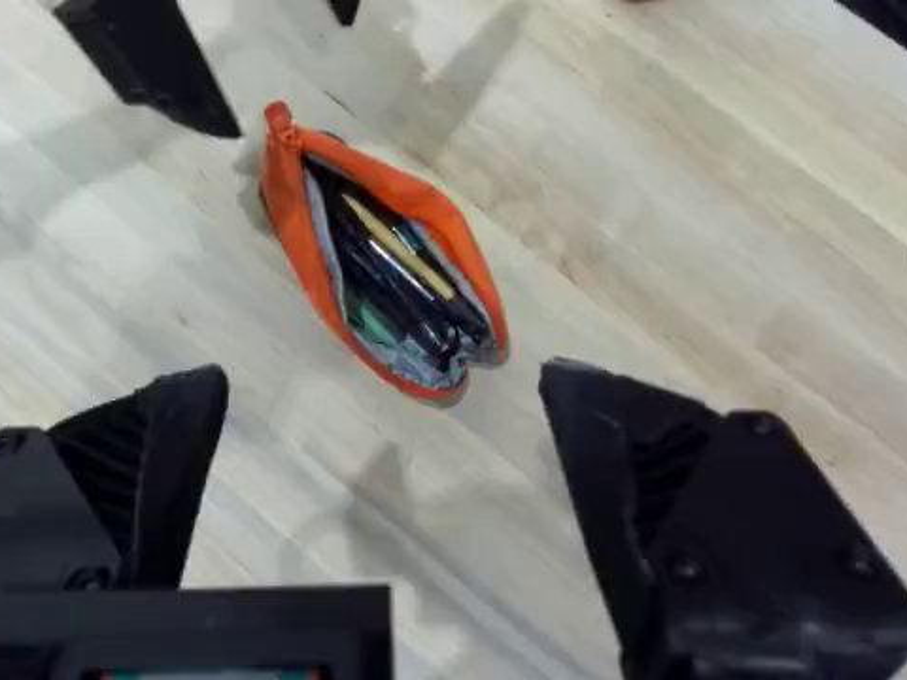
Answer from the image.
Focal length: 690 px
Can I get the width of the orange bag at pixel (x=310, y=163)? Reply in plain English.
Probably around 12.1cm.
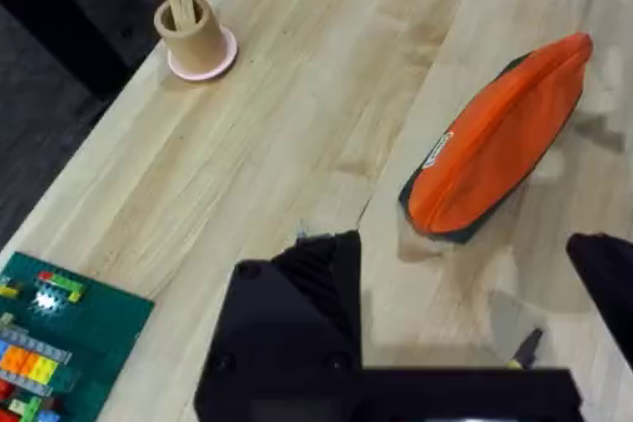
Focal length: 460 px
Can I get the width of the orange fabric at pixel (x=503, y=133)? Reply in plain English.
Probably around 8.2cm.
